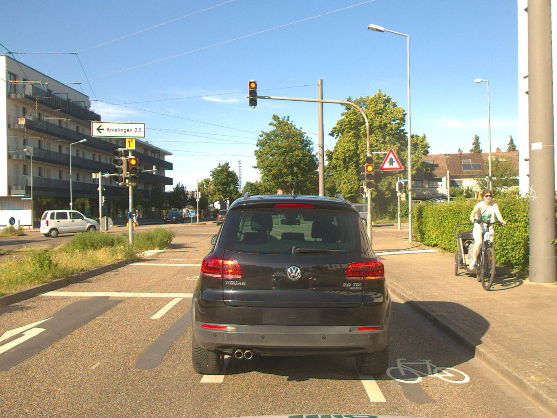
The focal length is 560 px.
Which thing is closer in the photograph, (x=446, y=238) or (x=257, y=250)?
(x=257, y=250)

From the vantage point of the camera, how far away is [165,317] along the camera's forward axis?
8047mm

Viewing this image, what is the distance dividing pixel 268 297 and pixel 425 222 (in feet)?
56.5

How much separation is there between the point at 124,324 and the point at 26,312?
1.83 meters

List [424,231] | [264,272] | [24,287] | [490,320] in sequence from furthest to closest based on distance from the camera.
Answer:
[424,231] → [24,287] → [490,320] → [264,272]

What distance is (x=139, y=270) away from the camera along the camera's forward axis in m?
14.4

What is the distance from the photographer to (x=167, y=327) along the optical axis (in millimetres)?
7408

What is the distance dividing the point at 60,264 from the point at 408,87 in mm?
16289

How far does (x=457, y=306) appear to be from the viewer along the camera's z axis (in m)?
8.44

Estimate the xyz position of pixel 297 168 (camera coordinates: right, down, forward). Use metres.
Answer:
(2.20, -4.63, 66.70)

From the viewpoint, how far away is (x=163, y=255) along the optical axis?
19108 millimetres

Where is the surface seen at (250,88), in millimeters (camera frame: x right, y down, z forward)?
(-946, -3945, 19418)

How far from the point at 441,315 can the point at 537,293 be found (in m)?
2.53

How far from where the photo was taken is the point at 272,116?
226 feet

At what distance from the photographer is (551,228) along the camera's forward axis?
1053 cm

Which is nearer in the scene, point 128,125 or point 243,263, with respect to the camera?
point 243,263

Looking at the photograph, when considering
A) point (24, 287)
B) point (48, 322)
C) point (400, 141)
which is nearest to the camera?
point (48, 322)

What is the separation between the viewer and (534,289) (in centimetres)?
967

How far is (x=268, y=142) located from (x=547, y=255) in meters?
59.3

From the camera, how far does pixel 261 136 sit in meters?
68.8

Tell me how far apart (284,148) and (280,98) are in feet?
155

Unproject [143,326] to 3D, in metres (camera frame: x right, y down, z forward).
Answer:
(-1.78, 1.47, 7.50)

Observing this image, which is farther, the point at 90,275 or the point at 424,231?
the point at 424,231
